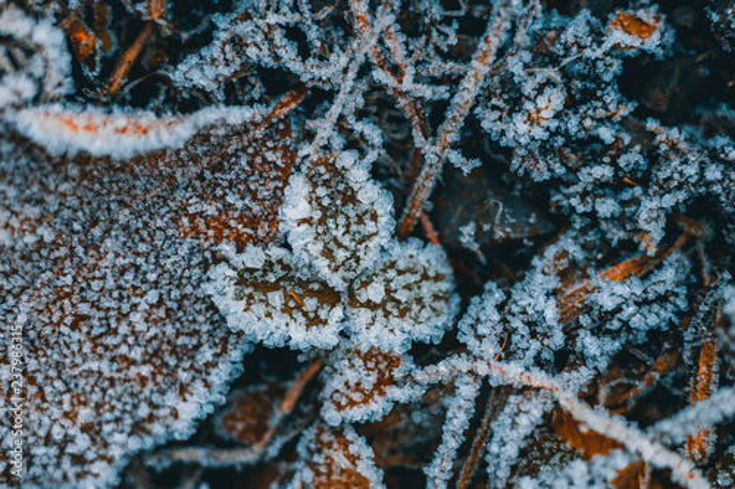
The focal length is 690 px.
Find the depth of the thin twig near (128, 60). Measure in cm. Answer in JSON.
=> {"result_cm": 7.4}
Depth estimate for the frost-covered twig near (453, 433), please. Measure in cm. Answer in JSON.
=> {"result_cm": 7.5}
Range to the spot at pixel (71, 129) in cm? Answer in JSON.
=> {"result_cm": 7.2}
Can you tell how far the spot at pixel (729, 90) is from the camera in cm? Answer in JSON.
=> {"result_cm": 7.4}
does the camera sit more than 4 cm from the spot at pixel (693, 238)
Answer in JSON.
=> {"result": true}
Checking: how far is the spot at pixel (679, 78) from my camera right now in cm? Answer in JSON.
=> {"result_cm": 7.4}
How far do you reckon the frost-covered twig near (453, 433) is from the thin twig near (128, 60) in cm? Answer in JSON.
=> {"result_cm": 5.3}
